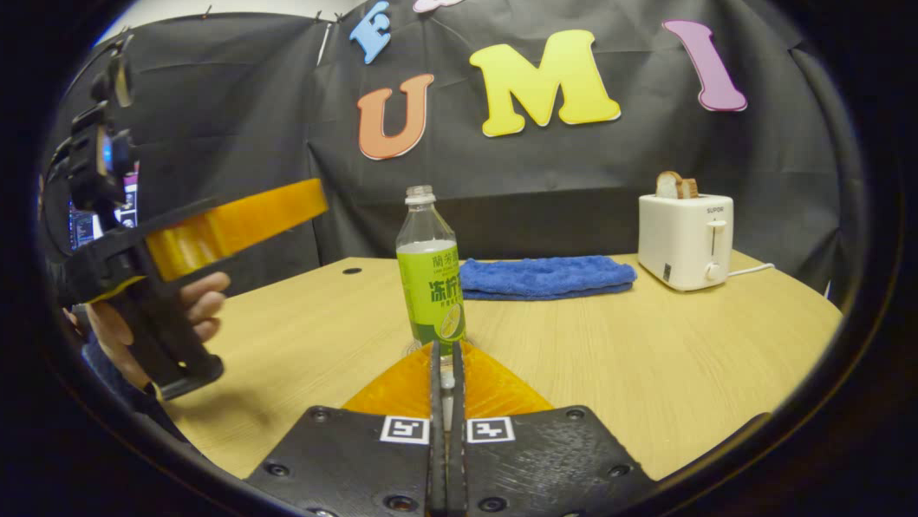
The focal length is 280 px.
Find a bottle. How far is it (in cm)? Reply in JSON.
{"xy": [430, 305], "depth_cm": 22.1}
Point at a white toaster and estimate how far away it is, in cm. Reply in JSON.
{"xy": [684, 223], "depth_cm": 28.9}
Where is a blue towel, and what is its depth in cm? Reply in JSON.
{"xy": [561, 277], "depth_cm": 43.2}
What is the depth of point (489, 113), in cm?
65.6
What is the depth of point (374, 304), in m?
0.450
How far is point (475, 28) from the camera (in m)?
0.655
